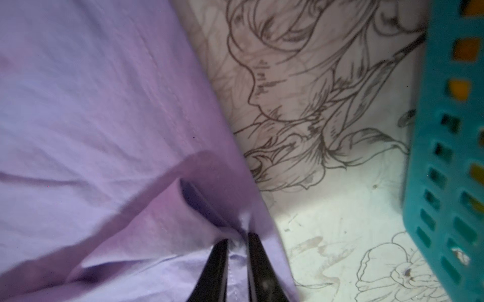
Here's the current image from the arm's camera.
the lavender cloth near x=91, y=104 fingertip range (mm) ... 92
